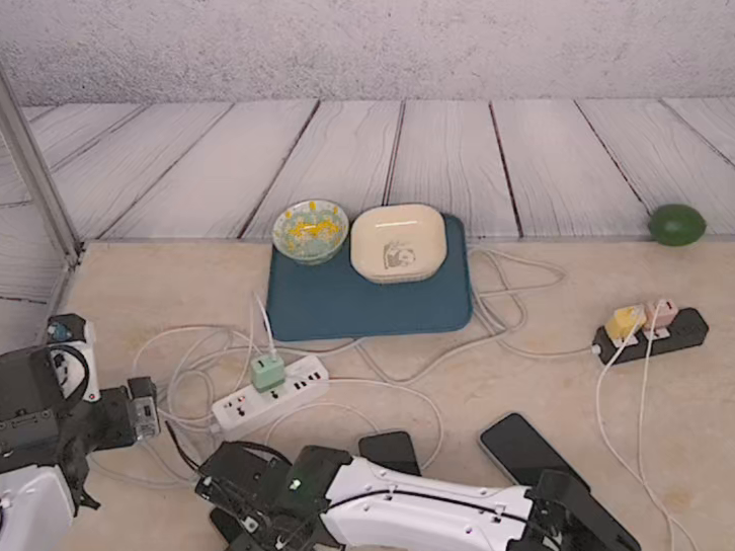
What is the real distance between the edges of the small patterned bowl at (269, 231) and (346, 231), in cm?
11.9
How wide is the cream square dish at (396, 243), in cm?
15.2
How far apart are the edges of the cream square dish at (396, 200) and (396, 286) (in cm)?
14.6
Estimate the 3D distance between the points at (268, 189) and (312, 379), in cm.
33.5
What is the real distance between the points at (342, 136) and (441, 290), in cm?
27.0
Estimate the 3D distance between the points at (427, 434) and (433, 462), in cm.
4.2
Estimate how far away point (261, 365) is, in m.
0.98
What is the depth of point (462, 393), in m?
1.05
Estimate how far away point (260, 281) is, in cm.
118.4
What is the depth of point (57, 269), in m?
1.26
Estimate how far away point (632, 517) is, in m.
0.93
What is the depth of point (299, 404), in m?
1.03
